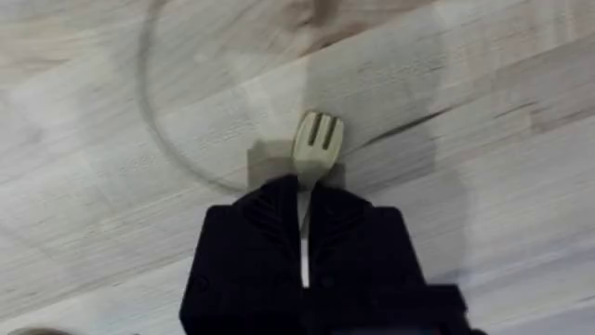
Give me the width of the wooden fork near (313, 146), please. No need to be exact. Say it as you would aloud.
twenty-six millimetres
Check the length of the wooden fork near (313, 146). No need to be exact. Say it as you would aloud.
forty-six millimetres
